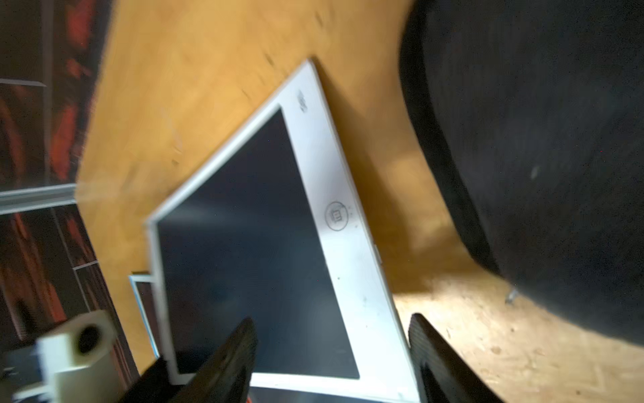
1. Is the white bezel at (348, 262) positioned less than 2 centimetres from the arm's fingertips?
No
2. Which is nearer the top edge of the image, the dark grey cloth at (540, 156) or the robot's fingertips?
The dark grey cloth at (540, 156) is nearer the top of the image than the robot's fingertips.
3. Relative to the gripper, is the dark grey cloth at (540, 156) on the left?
No
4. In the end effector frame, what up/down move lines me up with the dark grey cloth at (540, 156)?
In the wrist camera image, the vertical offset of the dark grey cloth at (540, 156) from the gripper's pointing line is 6.8 centimetres up.
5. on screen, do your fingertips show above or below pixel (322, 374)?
In the photo, the fingertips are above pixel (322, 374).
